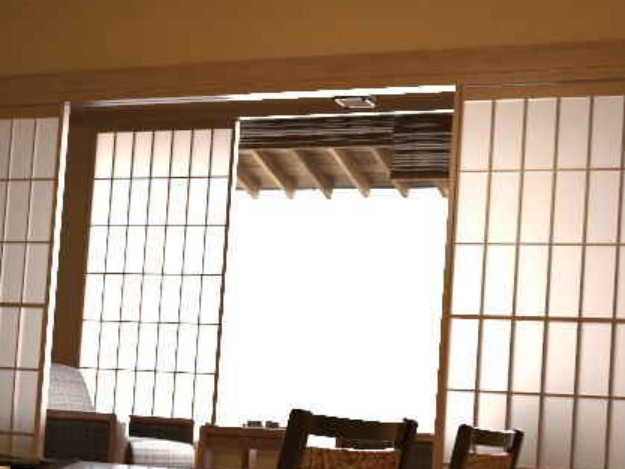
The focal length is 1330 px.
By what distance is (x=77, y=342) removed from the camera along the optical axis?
8.01m

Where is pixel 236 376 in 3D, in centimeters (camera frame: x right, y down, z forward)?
(-83, 155, 1439)

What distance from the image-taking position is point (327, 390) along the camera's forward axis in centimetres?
1392

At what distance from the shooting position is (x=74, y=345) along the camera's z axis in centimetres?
803

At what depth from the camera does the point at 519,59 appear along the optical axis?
5.34 m

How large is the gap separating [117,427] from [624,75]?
112 inches

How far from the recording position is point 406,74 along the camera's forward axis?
5534mm

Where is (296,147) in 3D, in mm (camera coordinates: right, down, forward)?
(-92, -492, 7687)

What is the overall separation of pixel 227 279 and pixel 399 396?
6.21 metres

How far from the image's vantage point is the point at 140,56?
6.11 meters

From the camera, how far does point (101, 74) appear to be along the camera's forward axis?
6162 mm

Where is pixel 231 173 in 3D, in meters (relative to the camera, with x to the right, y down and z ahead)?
(-0.47, -0.35, 7.76)

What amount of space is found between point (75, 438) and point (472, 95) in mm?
2524

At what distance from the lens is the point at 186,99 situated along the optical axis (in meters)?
6.02

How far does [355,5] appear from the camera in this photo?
570 cm

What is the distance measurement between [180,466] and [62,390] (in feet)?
2.52

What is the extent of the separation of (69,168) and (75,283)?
715 millimetres

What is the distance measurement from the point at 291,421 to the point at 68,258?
19.7 ft
